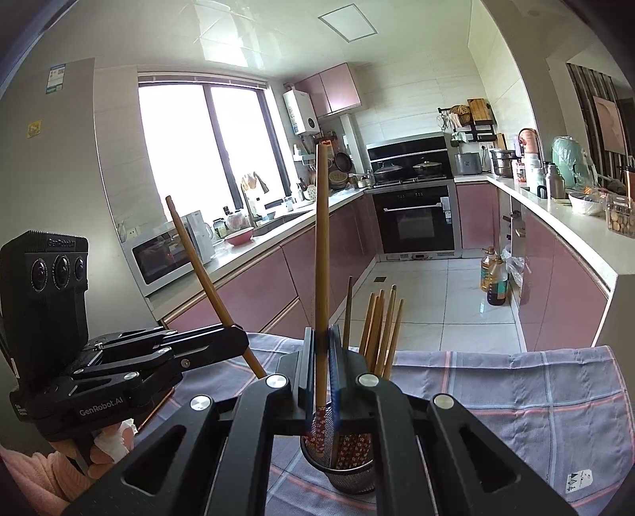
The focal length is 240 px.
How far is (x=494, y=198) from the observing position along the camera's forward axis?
1595mm

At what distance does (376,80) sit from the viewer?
204.9cm

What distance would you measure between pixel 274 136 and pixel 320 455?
2.592 m

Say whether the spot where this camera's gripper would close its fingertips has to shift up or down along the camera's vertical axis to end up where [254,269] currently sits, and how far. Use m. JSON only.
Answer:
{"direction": "up", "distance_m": 0.062}

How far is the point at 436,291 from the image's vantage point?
175.6cm

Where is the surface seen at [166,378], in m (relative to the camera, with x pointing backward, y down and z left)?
(-0.098, 0.052, 0.077)

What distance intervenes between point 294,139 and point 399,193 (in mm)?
1204

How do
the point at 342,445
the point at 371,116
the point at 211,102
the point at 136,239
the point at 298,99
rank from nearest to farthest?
the point at 342,445 < the point at 136,239 < the point at 211,102 < the point at 298,99 < the point at 371,116

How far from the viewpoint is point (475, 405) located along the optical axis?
23.6 centimetres

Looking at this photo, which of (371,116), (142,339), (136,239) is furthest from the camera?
(371,116)

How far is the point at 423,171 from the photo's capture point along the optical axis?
6.574 ft

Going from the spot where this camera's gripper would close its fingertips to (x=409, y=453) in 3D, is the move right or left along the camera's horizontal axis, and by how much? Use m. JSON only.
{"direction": "right", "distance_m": 0.022}

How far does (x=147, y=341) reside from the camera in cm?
13.9

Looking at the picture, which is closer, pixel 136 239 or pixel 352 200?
pixel 136 239

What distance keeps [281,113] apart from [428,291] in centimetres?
218.9

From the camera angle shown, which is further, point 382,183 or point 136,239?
point 382,183

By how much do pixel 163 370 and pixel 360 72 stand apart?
3.137 meters

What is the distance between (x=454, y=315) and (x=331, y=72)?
104.60 inches

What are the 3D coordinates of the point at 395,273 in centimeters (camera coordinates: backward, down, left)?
(-222.1, -1.1, -72.2)

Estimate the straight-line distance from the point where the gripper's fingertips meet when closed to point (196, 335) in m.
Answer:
0.076

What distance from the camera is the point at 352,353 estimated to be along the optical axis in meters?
0.098

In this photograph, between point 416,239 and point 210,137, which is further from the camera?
point 416,239

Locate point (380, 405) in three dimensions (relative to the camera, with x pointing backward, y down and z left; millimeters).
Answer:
(-67, 41, -19)

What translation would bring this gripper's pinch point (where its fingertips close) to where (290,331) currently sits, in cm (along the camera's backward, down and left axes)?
(-117.3, 27.3, 15.6)

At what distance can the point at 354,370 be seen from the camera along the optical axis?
0.088m

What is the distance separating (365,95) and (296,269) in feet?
7.504

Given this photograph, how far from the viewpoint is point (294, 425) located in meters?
0.066
